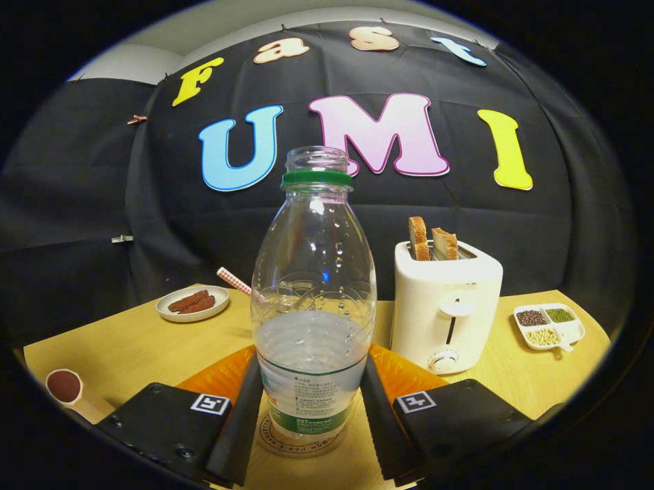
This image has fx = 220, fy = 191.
camera range to pixel (476, 128) (inches): 16.5
camera depth of the toaster at (445, 310) (inches): 7.2
the bottle at (313, 306) range from camera (inches): 3.6
pixel (463, 277) z distance from camera (inches): 7.3
camera range to pixel (395, 381) (inches): 3.5
sensor-to-pixel (415, 354) distance (inches): 8.2
dist the toaster at (445, 310) to pixel (395, 381) (inches): 4.9
